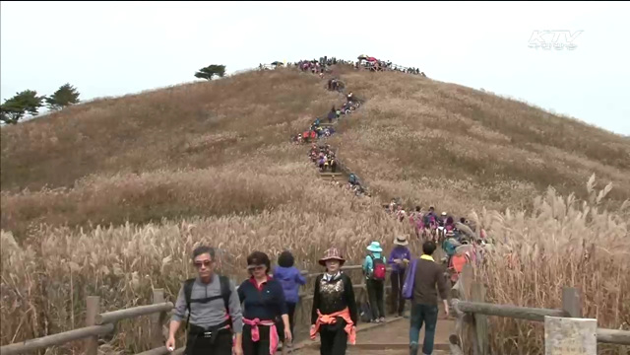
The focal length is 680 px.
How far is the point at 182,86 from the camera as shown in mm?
77812

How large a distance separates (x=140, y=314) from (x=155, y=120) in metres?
60.7

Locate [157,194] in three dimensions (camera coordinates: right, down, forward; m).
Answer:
(-5.40, 0.59, 23.27)

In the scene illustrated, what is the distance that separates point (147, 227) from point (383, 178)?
2741cm

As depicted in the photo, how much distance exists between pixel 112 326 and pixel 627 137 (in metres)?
67.9

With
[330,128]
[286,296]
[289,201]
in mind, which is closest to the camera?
[286,296]

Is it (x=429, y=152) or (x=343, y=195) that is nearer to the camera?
(x=343, y=195)

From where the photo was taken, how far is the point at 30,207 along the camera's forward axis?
20016mm

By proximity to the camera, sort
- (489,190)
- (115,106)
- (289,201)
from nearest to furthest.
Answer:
(289,201), (489,190), (115,106)

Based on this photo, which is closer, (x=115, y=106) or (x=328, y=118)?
(x=328, y=118)

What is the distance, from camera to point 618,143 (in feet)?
200

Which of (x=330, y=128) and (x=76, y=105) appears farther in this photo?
(x=76, y=105)

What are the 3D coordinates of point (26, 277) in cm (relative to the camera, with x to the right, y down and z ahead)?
(-331, 114, 780)

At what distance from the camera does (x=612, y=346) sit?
616cm

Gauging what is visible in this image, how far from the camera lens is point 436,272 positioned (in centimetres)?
865

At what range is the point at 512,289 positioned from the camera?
691 cm

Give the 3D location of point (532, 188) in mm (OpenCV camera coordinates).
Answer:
(12970, 676, 40656)

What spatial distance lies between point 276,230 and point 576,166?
134 feet

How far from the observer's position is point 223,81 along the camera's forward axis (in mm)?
77438

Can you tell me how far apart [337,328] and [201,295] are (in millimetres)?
1970

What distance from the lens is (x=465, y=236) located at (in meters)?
15.2

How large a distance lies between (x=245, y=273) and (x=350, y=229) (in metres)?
4.54

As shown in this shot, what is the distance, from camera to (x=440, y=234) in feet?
60.3
